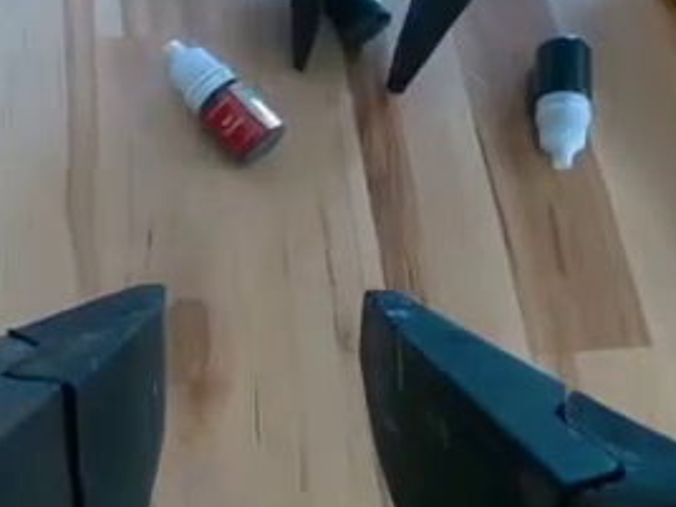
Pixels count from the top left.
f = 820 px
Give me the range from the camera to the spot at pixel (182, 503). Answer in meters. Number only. 0.229
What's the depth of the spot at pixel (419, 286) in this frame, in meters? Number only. 0.274
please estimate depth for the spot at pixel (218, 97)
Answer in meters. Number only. 0.260
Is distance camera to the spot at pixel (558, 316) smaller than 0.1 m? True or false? False
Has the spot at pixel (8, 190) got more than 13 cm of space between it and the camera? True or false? True
